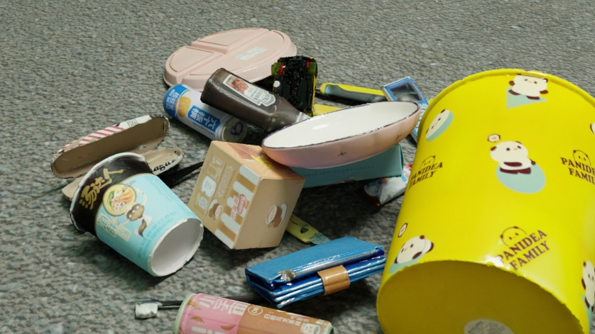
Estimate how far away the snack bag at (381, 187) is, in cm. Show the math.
Edges: (357, 191), (412, 164)
Physical size ≈ 8.0 cm
Size in the image = √((412 - 357)² + (191 - 164)²) = 61 px
Focal length ≈ 650 px
Depth = focal length · physical size / size in the image = 650 · 8.0 / 61 = 85.2 cm
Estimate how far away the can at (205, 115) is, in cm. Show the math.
Edges: (166, 93), (244, 138)
Physical size ≈ 13.3 cm
Size in the image = √((244 - 166)² + (138 - 93)²) = 90 px
Depth = focal length · physical size / size in the image = 650 · 13.3 / 90 = 96.1 cm
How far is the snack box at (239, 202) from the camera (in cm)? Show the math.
Edges: (260, 146), (221, 241)
Physical size ≈ 12.0 cm
Size in the image = √((260 - 221)² + (241 - 146)²) = 103 px
Depth = focal length · physical size / size in the image = 650 · 12.0 / 103 = 75.7 cm
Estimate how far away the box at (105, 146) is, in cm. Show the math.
Edges: (51, 164), (168, 131)
Physical size ≈ 16.0 cm
Size in the image = √((168 - 51)² + (164 - 131)²) = 122 px
Depth = focal length · physical size / size in the image = 650 · 16.0 / 122 = 85.2 cm
